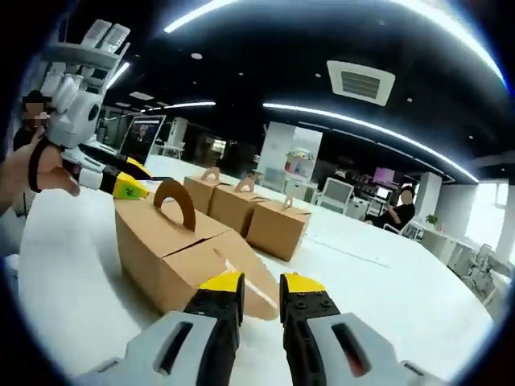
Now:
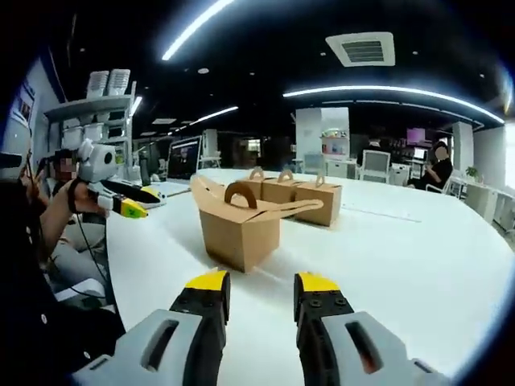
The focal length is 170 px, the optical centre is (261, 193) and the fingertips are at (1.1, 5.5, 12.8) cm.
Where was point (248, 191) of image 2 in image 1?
[187, 199]
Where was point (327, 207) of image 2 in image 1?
[291, 239]
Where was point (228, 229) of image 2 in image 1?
[146, 259]
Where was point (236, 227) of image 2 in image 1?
[155, 262]
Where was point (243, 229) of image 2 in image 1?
[164, 269]
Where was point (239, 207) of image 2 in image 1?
[170, 223]
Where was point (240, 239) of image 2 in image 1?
[157, 278]
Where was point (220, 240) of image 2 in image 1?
[135, 268]
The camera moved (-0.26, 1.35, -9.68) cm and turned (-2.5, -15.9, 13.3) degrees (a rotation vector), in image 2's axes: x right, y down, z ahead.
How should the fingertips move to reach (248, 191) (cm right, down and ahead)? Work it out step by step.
Same point in image 1: (187, 199)
Lens distortion: too large to triangulate
Estimated depth ≈ 25.0 cm
Right of the camera = (x − centre x) × depth ÷ focal length = (248 − 261) × 25.0 ÷ 170 = -1.9 cm
Down from the camera = (y − centre y) × depth ÷ focal length = (191 − 193) × 25.0 ÷ 170 = -0.3 cm
Offset = (right, down, depth) − fingertips = (-1.9, -0.3, 25.0) − (1.1, 5.5, 12.8) = (-3.0, -5.8, 12.2) cm
Between the fingers? no
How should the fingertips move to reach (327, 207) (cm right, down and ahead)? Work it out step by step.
Same point in image 1: (291, 239)
Lens distortion: too large to triangulate
Estimated depth ≈ 35.8 cm
Right of the camera ≈ 14.5 cm
Down from the camera ≈ 3.1 cm
Offset = (right, down, depth) − fingertips = (14.5, 3.1, 35.8) − (1.1, 5.5, 12.8) = (13.4, -2.4, 23.0) cm
Between the fingers? no
